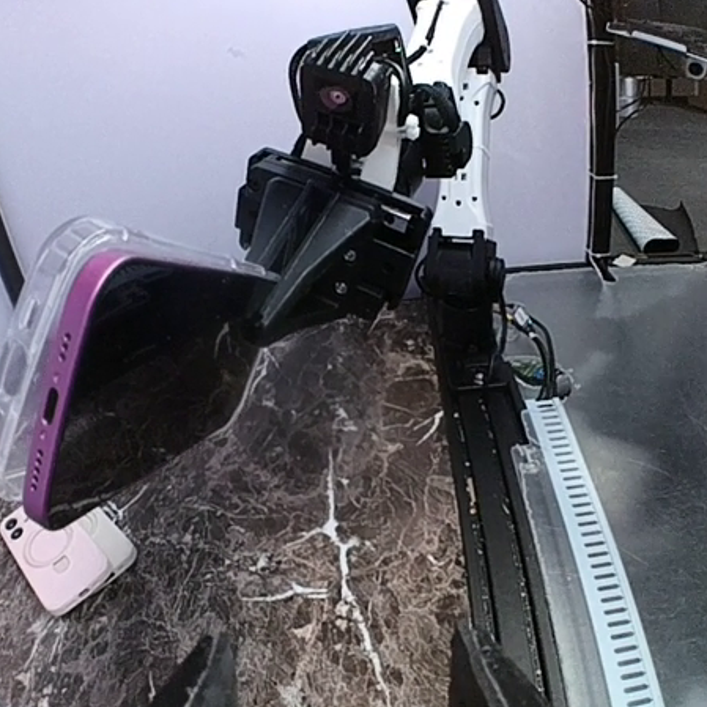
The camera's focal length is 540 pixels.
**Measuring the purple phone's sideways offset from the gripper along the camera's left-to-right axis, is it negative or positive?**
negative

**After mirroring the image top-to-bottom, is the purple phone on the left or right side?**
left

